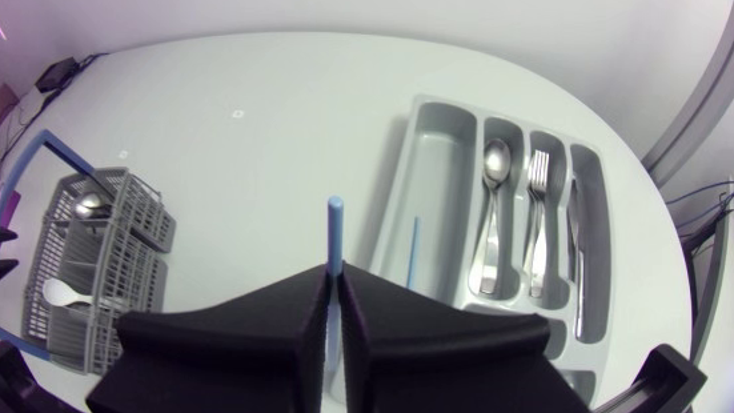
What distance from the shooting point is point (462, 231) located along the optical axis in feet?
0.985

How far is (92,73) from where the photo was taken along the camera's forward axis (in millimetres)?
571

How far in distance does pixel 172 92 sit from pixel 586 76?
89.2cm

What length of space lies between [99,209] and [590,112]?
0.795 meters

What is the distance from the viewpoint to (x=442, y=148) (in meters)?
0.397

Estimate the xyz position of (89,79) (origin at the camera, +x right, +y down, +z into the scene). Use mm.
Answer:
(-820, -375, 556)

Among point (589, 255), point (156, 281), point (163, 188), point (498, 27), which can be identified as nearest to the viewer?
point (156, 281)

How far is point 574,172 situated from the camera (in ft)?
1.219

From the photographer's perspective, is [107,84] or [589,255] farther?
[107,84]

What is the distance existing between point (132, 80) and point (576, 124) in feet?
3.115

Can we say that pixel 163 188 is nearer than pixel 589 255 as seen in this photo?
No

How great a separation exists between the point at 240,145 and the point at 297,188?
12.0 centimetres

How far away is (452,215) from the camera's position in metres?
0.349

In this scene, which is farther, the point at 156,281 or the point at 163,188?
the point at 163,188

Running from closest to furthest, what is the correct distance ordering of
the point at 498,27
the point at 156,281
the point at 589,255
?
the point at 156,281, the point at 589,255, the point at 498,27

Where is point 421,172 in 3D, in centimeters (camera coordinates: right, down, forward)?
(7.0, -4.2, 37.9)

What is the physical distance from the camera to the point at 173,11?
1.699 ft

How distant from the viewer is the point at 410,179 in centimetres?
37.3

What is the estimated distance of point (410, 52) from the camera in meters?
0.510

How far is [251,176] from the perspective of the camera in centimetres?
37.8

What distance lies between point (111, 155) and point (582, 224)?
2.538 feet

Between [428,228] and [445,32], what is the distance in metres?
0.426

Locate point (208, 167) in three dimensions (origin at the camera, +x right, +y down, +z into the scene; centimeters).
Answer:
(-22.4, -5.5, 38.6)
